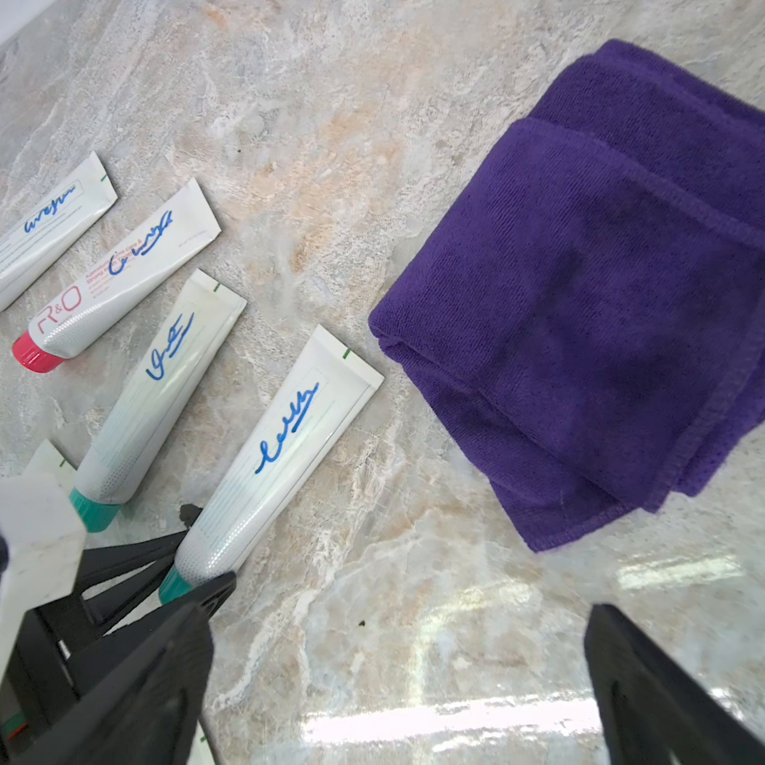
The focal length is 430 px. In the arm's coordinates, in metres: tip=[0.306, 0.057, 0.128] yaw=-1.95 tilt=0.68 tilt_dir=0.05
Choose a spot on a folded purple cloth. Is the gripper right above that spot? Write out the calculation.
Folded purple cloth: at (613, 299)
Where the gripper would land: (491, 533)
Gap right in the picture ≈ 0.057 m
Gap up in the picture ≈ 0.096 m
Picture right, in the arm's axes = (cos(yaw), sin(yaw)) = (cos(-1.95), sin(-1.95)) = (-0.370, -0.929)
Picture up, in the arm's axes = (-sin(yaw), cos(yaw)) = (0.929, -0.370)
Move = gap right · picture right + gap up · picture up = 0.057 · (-0.370, -0.929) + 0.096 · (0.929, -0.370) = (0.068, -0.088) m
Goal = tip + move = (0.306, 0.057) + (0.068, -0.088) = (0.374, -0.031) m
Distance to move = √(0.068² + (-0.088)²) = 0.111 m
Lined up (within 0.02 m)? 0.111 ≥ 0.02, so no
